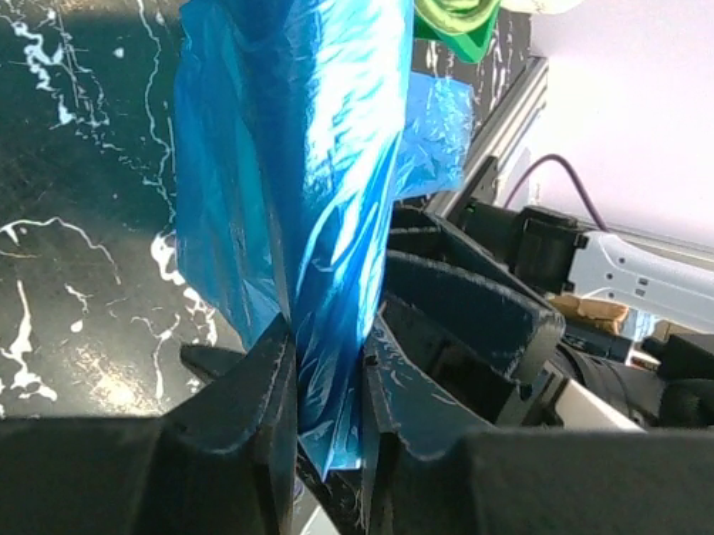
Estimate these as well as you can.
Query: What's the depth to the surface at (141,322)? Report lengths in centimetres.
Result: Depth: 28.9 centimeters.
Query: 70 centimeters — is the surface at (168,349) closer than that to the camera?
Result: yes
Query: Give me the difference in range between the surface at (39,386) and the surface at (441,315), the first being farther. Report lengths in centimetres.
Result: The gap is 7.2 centimeters.
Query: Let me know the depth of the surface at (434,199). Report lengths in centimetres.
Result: Around 59.9 centimeters.
